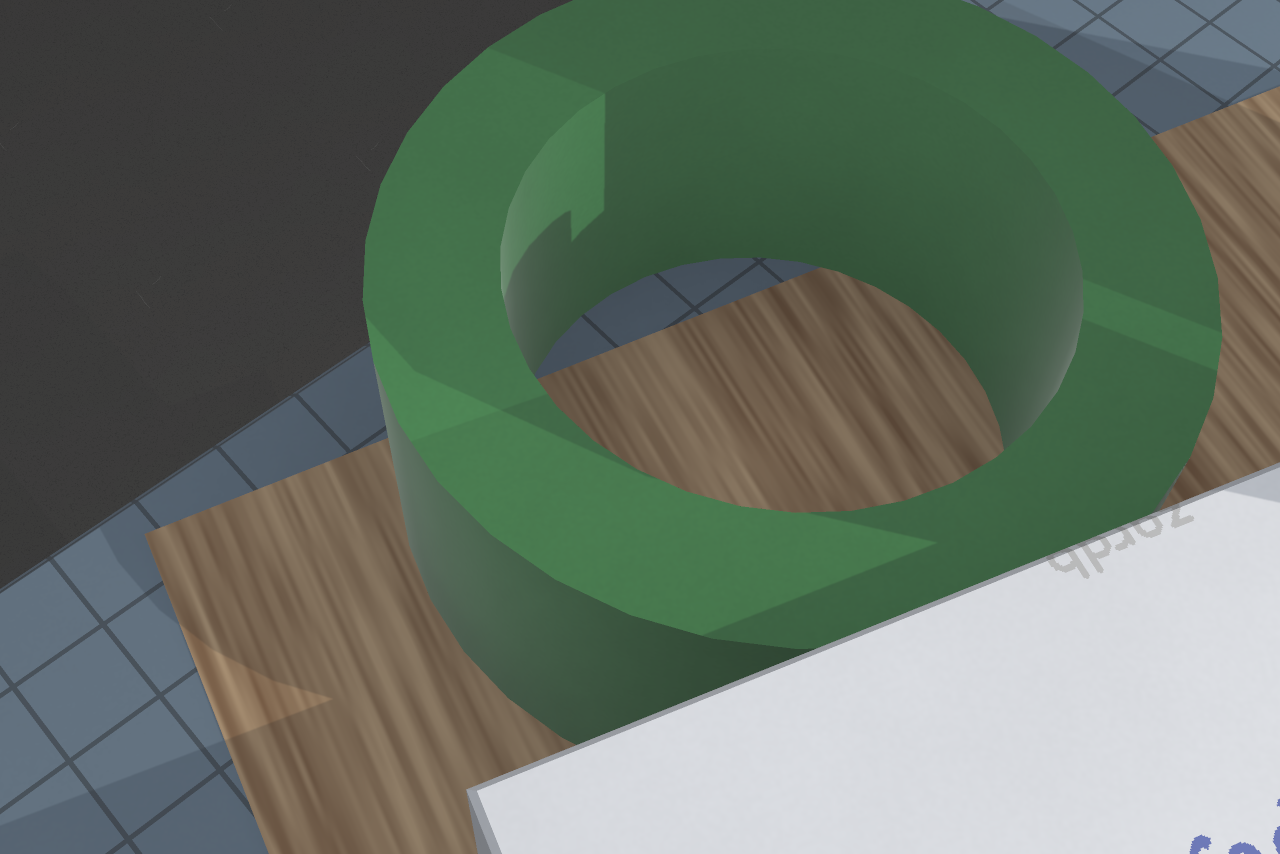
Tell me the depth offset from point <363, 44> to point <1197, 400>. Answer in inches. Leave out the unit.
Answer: -52
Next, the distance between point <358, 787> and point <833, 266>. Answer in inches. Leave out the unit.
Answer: 5
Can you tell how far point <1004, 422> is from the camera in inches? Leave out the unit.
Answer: 10
